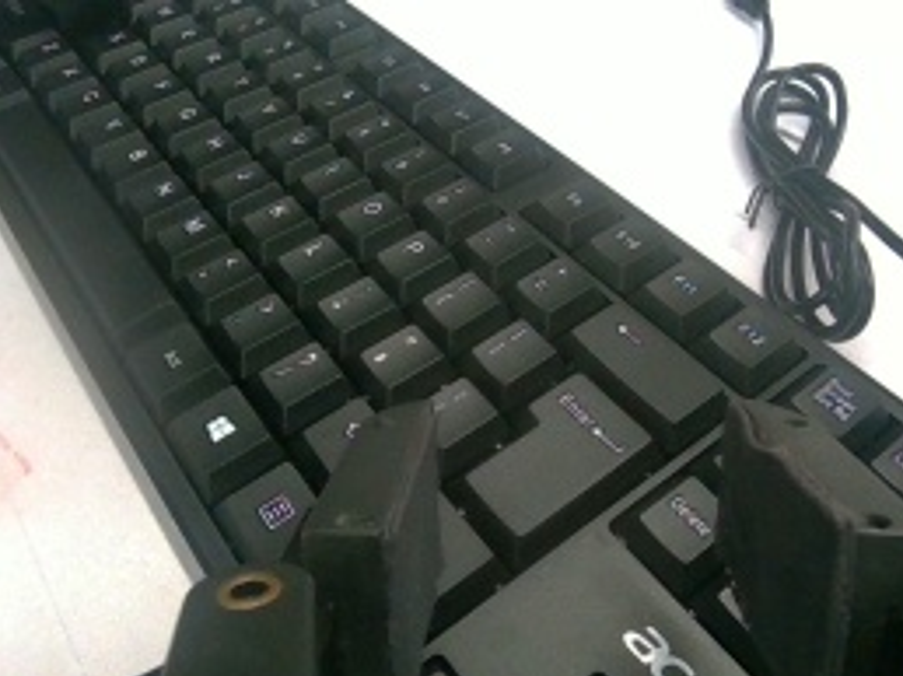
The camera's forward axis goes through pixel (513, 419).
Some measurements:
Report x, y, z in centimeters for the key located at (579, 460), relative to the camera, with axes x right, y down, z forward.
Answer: (1.2, 0.8, 14.4)
